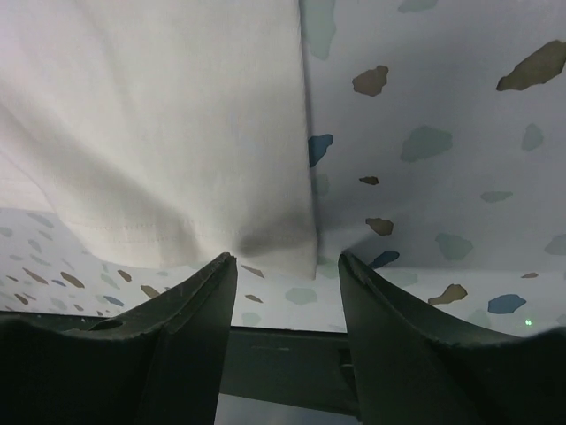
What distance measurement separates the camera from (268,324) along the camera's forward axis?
0.212m

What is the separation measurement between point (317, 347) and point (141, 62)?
0.174 metres

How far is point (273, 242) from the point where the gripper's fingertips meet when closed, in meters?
0.010

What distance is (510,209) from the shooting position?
109 mm

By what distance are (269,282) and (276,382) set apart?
131mm

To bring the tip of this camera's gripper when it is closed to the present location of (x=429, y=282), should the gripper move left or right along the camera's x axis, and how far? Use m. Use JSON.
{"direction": "right", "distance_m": 0.059}

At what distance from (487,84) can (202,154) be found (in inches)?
3.63

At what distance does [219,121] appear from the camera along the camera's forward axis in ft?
0.378

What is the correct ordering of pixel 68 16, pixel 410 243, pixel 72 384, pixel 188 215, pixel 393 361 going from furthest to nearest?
pixel 188 215
pixel 410 243
pixel 68 16
pixel 393 361
pixel 72 384

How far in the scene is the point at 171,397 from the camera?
0.069 meters

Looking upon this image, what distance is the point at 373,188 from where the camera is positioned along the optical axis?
0.118m

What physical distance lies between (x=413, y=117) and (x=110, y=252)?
14.3 centimetres

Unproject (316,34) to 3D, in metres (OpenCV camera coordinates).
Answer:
(0.007, -0.047, 0.088)

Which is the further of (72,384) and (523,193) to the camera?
(523,193)

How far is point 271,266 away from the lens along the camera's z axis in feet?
0.546

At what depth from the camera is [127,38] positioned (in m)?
0.102

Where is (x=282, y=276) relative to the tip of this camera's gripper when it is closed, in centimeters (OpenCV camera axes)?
(-0.2, 1.1, 2.1)

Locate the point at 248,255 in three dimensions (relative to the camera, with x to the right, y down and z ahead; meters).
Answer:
(-0.020, 0.018, 0.165)

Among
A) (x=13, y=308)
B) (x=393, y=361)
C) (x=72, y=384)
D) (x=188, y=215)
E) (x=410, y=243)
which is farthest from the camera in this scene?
(x=13, y=308)

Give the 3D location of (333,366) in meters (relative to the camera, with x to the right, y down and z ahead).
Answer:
(0.028, 0.094, 0.220)

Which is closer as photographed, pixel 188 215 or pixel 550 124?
pixel 550 124

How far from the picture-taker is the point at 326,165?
0.381 ft

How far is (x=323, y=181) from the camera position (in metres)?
0.122

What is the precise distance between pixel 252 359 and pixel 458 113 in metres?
0.215

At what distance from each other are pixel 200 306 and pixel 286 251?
0.070 meters

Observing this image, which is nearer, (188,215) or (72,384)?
(72,384)

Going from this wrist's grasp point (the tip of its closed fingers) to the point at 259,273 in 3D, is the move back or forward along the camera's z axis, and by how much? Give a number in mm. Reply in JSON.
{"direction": "forward", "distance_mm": 25}
